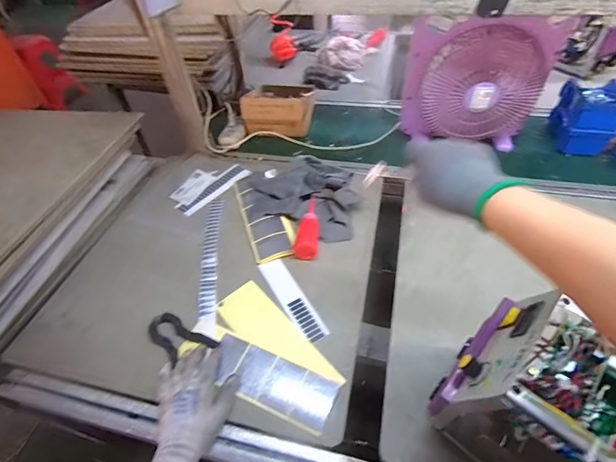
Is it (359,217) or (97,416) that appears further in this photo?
(359,217)

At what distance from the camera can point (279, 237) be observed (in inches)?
28.74

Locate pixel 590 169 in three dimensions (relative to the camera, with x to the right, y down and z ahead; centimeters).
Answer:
(69.1, -15.0, 84.8)

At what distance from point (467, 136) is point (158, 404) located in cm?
84.8

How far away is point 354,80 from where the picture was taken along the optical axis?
48.06 inches

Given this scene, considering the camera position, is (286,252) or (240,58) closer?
(286,252)

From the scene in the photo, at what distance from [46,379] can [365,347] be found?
612 millimetres

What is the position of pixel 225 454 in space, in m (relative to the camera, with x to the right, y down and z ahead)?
(-0.116, 0.316, 0.489)

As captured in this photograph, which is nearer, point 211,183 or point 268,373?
point 268,373

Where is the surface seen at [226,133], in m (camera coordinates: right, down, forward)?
(-0.231, -0.276, 0.978)

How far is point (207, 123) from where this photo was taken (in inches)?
36.67

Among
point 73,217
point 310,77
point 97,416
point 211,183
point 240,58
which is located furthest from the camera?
point 310,77

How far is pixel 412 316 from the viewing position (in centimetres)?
59.6

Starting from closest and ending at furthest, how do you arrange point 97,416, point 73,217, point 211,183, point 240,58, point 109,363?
1. point 97,416
2. point 109,363
3. point 73,217
4. point 211,183
5. point 240,58

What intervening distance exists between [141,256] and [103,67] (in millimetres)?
993

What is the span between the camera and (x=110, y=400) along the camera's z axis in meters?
0.543

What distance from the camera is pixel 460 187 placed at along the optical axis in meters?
0.345

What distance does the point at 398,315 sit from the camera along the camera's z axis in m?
0.597

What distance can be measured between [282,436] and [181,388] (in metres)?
0.164

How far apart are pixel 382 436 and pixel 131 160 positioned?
81.4 cm

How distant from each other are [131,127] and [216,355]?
1.906 feet

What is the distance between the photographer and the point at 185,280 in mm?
720

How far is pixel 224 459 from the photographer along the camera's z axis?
0.485 metres
